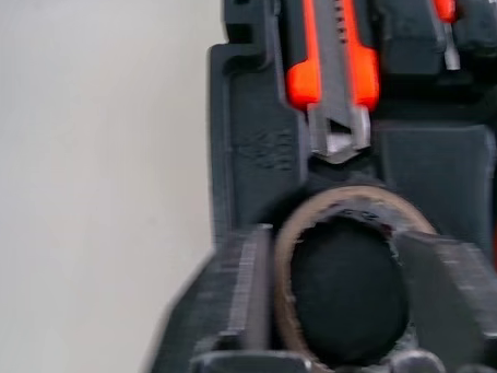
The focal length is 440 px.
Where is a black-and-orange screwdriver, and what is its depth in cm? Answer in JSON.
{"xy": [332, 77], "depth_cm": 12.4}
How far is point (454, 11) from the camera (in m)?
0.135
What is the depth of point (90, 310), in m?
0.117
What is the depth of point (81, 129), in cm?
13.7
